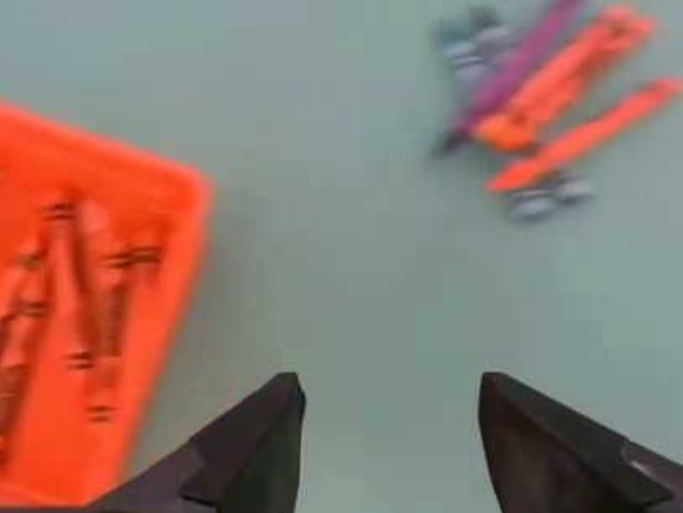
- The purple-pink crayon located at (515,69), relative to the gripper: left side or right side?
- right
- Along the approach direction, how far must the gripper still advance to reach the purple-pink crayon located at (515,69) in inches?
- 5.6 in
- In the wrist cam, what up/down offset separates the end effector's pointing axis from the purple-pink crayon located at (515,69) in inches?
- up by 2.8 in
